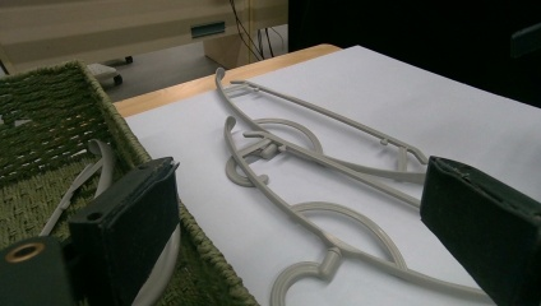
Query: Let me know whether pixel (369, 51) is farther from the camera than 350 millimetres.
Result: yes
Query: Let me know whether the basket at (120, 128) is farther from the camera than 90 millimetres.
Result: yes
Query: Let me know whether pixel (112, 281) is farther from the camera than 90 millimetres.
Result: no
